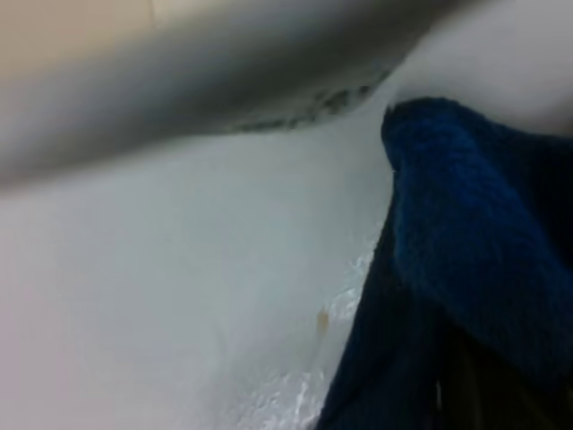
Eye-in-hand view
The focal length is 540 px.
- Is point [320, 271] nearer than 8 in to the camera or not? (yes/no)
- yes
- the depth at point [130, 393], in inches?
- about 5.9 in
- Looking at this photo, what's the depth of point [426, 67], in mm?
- about 132 mm
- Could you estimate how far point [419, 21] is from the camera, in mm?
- about 133 mm
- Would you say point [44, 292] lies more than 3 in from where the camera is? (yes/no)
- yes
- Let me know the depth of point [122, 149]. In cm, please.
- about 14.7 cm
